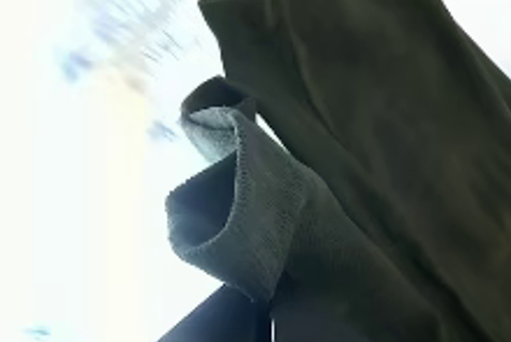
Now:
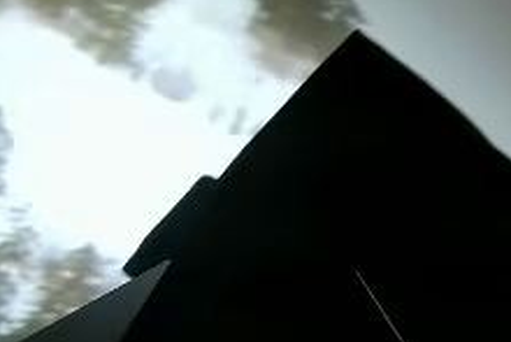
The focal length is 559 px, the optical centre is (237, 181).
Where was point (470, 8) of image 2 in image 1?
out of view
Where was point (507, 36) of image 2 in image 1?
out of view
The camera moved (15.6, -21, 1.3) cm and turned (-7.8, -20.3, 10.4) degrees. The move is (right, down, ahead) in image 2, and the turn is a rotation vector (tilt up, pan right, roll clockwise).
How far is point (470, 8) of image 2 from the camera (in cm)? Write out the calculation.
Same point in image 1: out of view, so can't triangulate
Depth by eye: about 33.6 cm
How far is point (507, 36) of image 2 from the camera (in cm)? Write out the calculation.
Same point in image 1: out of view, so can't triangulate
Depth by eye: about 33.2 cm
